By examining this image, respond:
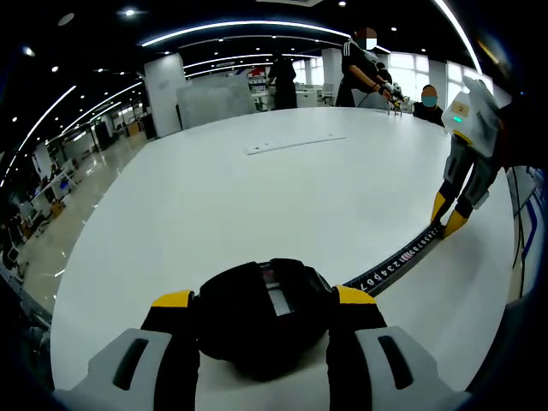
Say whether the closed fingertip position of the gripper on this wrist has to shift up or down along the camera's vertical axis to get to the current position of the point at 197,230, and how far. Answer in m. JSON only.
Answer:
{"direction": "up", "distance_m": 0.028}

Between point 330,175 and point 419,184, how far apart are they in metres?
0.197

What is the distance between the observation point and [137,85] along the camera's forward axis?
3.120 m

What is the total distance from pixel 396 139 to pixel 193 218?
65.7 cm

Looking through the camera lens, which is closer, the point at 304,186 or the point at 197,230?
the point at 197,230

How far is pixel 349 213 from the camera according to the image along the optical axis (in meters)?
0.232

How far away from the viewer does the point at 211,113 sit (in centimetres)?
89.8

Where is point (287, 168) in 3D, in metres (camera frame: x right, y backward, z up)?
(0.035, -0.350, 0.079)

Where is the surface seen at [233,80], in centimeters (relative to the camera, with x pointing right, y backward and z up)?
(-21.4, -86.6, 75.4)

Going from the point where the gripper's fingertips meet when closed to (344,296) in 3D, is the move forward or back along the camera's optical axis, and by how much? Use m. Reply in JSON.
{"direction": "back", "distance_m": 0.029}

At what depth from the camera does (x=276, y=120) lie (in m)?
0.724

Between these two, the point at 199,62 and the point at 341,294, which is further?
the point at 199,62

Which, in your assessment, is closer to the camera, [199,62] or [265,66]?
[199,62]

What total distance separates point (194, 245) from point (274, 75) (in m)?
2.839

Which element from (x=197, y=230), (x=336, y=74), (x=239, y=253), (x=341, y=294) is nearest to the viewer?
(x=341, y=294)

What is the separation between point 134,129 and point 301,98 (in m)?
4.456

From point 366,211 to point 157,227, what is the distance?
31.5 cm

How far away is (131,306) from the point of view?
142mm

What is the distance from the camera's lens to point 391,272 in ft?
0.486

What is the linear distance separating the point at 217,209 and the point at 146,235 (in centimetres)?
12.4

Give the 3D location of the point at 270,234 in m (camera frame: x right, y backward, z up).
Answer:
(0.001, -0.219, -0.031)

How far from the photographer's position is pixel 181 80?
331.9 centimetres

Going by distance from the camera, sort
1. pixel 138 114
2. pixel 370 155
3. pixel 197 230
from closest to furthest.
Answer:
pixel 197 230 < pixel 370 155 < pixel 138 114

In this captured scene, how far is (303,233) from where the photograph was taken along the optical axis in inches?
8.44

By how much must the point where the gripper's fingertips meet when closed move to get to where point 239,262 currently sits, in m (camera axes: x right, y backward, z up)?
(-0.036, -0.074, 0.000)

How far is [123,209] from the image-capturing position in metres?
0.301

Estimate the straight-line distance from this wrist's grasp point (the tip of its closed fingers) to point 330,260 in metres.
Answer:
0.089
